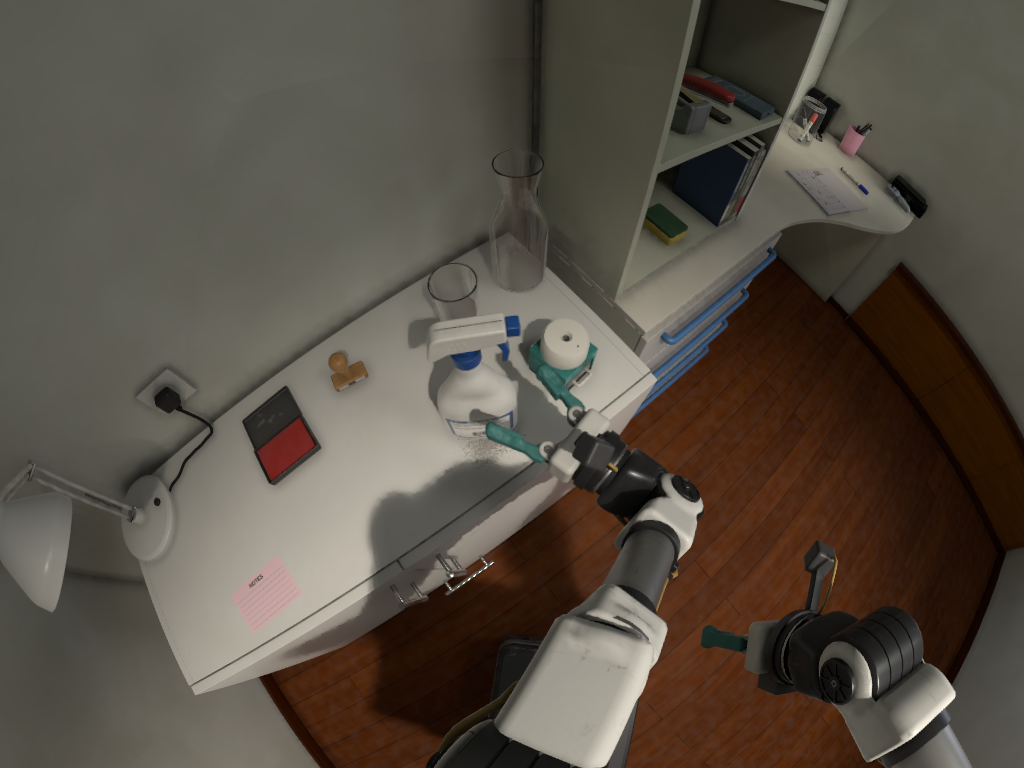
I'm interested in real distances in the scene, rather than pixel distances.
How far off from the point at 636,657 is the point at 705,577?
4.278 feet

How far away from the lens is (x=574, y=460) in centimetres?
39.9

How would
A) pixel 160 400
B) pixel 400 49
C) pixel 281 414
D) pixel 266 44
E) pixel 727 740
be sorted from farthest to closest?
1. pixel 727 740
2. pixel 281 414
3. pixel 160 400
4. pixel 400 49
5. pixel 266 44

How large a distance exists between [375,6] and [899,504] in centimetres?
235.4

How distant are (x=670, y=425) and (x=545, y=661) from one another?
1.389 m

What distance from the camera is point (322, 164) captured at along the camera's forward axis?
0.461 meters

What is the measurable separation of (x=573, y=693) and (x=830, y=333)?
215.4cm

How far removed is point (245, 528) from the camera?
561mm

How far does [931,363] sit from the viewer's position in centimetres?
125.7

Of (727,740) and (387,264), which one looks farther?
(727,740)

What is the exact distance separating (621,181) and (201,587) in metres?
0.960

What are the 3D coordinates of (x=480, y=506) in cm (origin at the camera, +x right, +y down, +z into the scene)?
(-4.6, 17.8, 58.3)

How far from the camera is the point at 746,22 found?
508 millimetres

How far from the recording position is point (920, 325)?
1.243 metres

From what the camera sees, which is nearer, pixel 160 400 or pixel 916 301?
pixel 160 400

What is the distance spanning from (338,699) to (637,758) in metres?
1.042

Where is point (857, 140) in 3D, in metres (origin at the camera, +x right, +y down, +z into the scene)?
(1.357, -0.956, 1.025)

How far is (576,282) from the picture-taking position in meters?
0.866

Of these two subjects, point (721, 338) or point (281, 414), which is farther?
point (721, 338)

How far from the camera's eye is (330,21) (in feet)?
1.010

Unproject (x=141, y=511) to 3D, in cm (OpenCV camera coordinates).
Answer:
(-69.1, 23.8, 53.0)

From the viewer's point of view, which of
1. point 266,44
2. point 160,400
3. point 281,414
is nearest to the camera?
point 266,44

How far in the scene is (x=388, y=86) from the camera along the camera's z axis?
426mm
